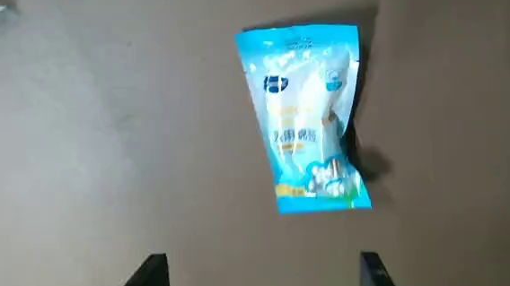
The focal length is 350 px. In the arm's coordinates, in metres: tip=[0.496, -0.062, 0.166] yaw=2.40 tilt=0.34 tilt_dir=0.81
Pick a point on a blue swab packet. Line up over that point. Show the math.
Blue swab packet: pixel (307, 122)
Where the gripper would land: (277, 120)
Gap right in the picture: about 0.025 m
Gap up in the picture: about 0.001 m
Picture right, in the arm's axes = (cos(yaw), sin(yaw)) = (cos(2.40), sin(2.40)) = (-0.737, 0.675)
Picture up, in the arm's axes = (-sin(yaw), cos(yaw)) = (-0.675, -0.737)
Move = gap right * picture right + gap up * picture up = 0.025 * (-0.737, 0.675) + 0.001 * (-0.675, -0.737) = (-0.019, 0.016) m
Goal = tip + move = (0.496, -0.062) + (-0.019, 0.016) = (0.477, -0.046) m
Length of the move = sqrt((-0.019)^2 + 0.016^2) = 0.025 m
Already lined up (within 0.02 m)? 0.025 >= 0.02, so no
